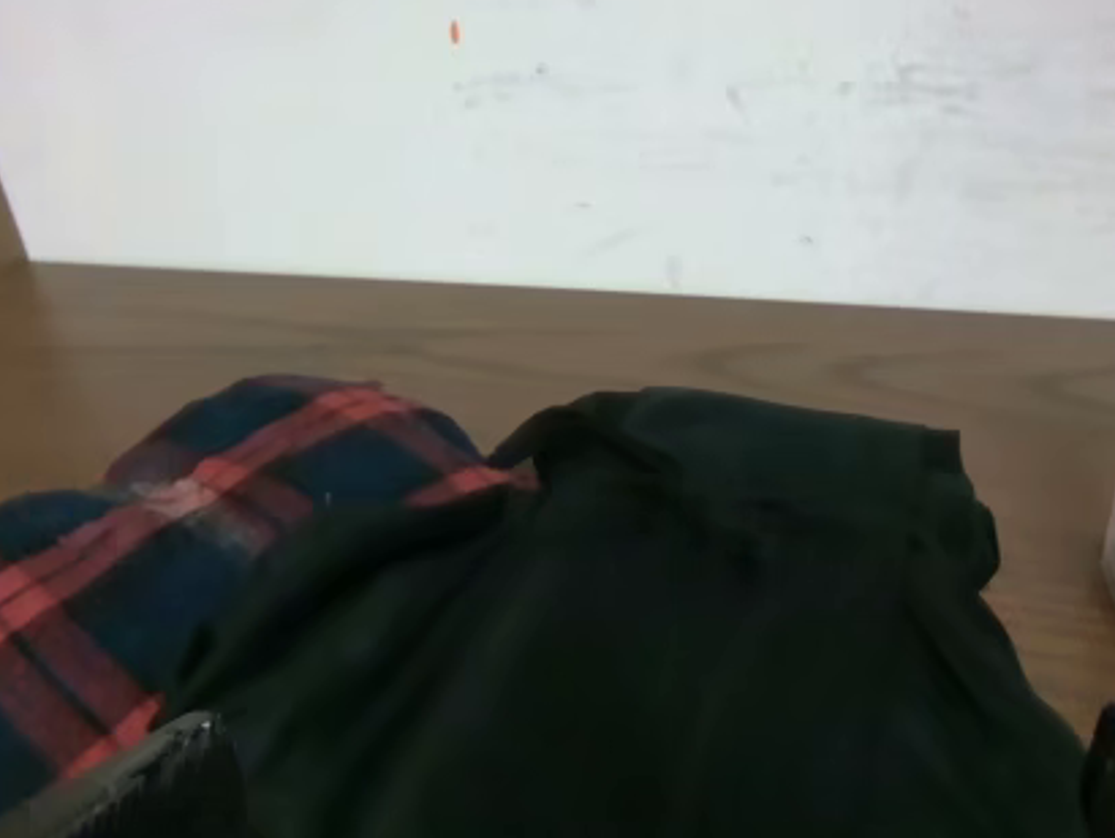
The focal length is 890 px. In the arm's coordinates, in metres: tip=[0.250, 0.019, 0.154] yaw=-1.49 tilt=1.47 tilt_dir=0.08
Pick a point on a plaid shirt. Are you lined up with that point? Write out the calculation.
Plaid shirt: pixel (14, 605)
Where the gripper would land if it went straight down: below the picture
Offset right in the picture ≈ -0.191 m
Offset up in the picture ≈ 0.139 m
Picture right, in the arm's axes = (cos(yaw), sin(yaw)) = (cos(-1.49), sin(-1.49)) = (0.081, -0.997)
Picture up, in the arm's axes = (-sin(yaw), cos(yaw)) = (0.997, 0.081)
Move = offset right * picture right + offset up * picture up = -0.191 * (0.081, -0.997) + 0.139 * (0.997, 0.081) = (0.123, 0.202) m
Goal = tip + move = (0.250, 0.019) + (0.123, 0.202) = (0.373, 0.221) m
Length of the move = sqrt(0.123^2 + 0.202^2) = 0.237 m
Lined up (within 0.02 m)? 0.237 >= 0.02, so no
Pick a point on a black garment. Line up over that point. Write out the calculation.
Black garment: pixel (667, 662)
Where the gripper would land if it went straight down: below the picture
Offset right in the picture ≈ 0.011 m
Offset up in the picture ≈ 0.134 m
Picture right, in the arm's axes = (cos(yaw), sin(yaw)) = (cos(-1.49), sin(-1.49)) = (0.081, -0.997)
Picture up, in the arm's axes = (-sin(yaw), cos(yaw)) = (0.997, 0.081)
Move = offset right * picture right + offset up * picture up = 0.011 * (0.081, -0.997) + 0.134 * (0.997, 0.081) = (0.134, 0.000) m
Goal = tip + move = (0.250, 0.019) + (0.134, 0.000) = (0.384, 0.019) m
Length of the move = sqrt(0.134^2 + 0.000^2) = 0.134 m
Already lined up (within 0.02 m)? 0.134 >= 0.02, so no
